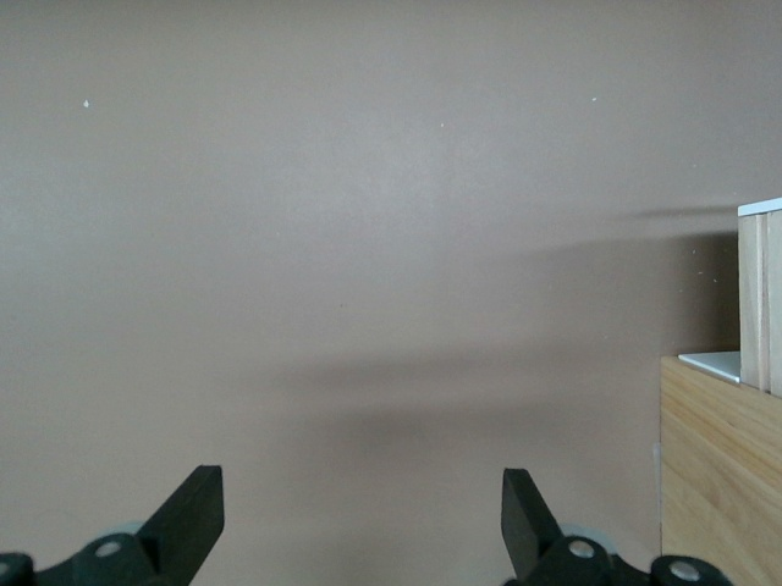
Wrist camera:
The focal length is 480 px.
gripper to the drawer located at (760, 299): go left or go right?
Right.
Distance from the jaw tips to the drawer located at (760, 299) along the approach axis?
24.5 centimeters.
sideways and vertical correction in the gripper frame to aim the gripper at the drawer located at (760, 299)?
Right by 32.5 centimeters / up by 4.0 centimeters.
